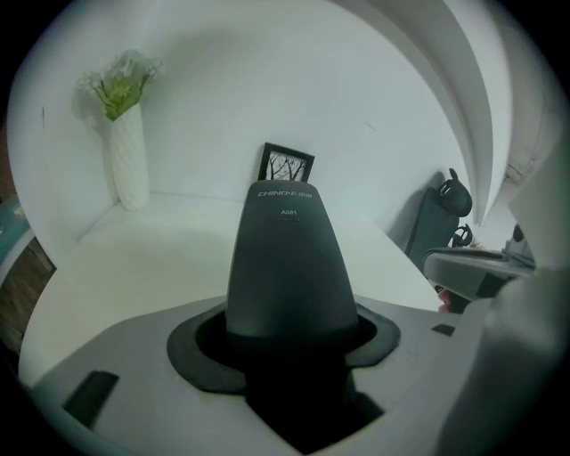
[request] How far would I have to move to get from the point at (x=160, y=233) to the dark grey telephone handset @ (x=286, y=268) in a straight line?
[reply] 23.7 centimetres
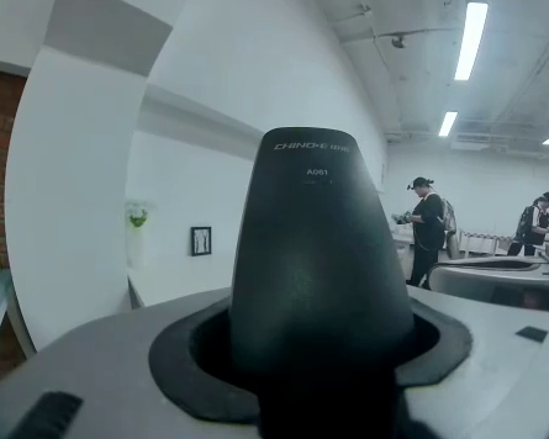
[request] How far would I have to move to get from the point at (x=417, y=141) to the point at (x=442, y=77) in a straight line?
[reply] 217.7 centimetres
